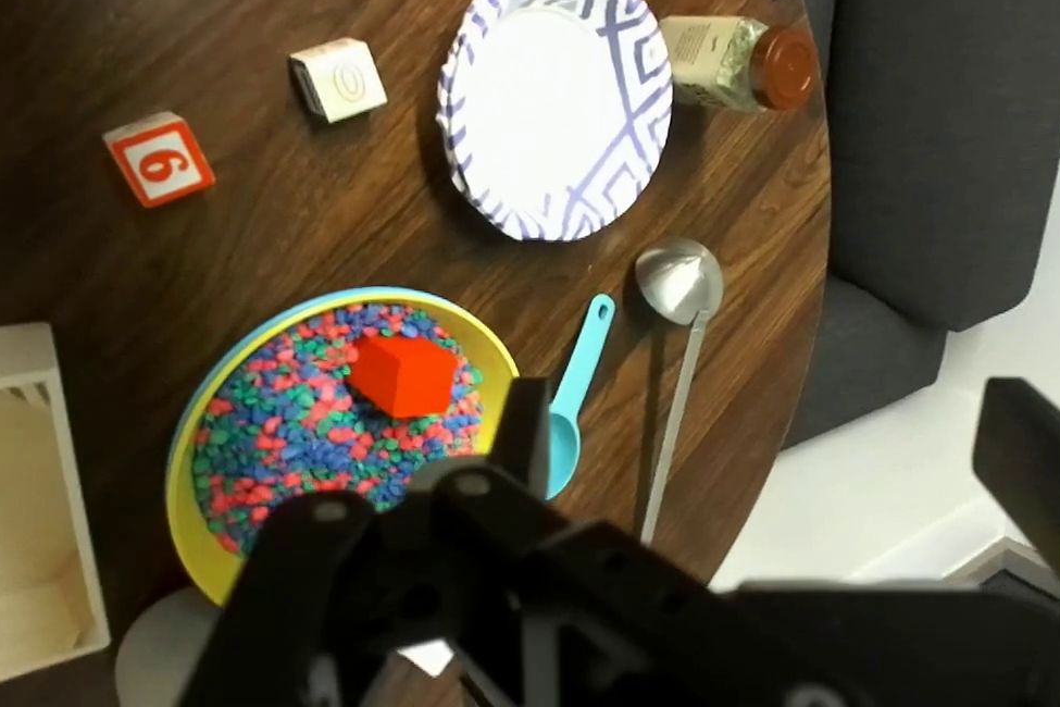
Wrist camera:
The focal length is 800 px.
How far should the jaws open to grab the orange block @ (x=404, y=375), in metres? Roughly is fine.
0.04 metres
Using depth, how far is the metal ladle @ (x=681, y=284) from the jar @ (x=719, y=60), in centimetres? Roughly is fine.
15 centimetres
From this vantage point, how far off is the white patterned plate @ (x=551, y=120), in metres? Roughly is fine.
0.47 metres
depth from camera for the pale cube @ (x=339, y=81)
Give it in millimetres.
371 millimetres
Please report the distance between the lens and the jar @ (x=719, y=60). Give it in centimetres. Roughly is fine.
45 centimetres
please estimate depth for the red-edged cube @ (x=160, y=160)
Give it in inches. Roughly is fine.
13 inches
